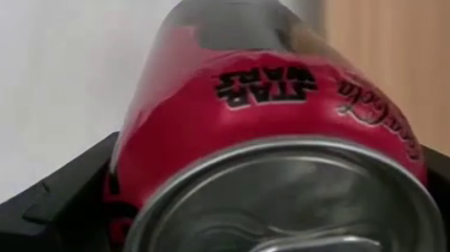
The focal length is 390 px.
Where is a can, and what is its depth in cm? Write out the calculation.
Pixel: (266, 180)
Endpoints: (116, 147), (418, 145)
Apparent size = √((418 − 116)² + (147 − 145)²) = 302 px
True size ≈ 5.7 cm
Depth = focal length × true size ÷ apparent size = 390 × 5.7 ÷ 302 = 7.4 cm
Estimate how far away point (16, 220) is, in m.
0.060
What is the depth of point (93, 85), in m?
0.308
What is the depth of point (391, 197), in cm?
7.0
